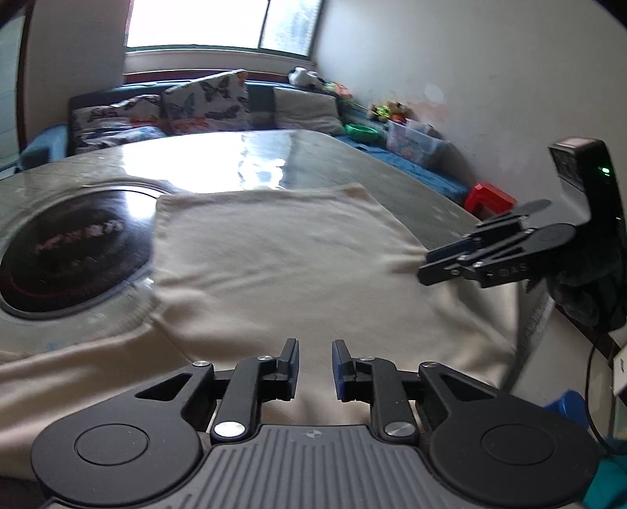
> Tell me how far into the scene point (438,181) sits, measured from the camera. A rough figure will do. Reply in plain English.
Looks like 175 cm.
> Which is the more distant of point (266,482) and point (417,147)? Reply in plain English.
The farther one is point (417,147).
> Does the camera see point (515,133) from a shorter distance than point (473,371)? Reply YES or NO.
NO
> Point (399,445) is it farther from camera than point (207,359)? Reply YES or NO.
NO
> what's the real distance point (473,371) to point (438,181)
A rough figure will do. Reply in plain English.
Somewhere around 184 cm.
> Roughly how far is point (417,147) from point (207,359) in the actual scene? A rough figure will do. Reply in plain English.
They're about 218 cm apart.
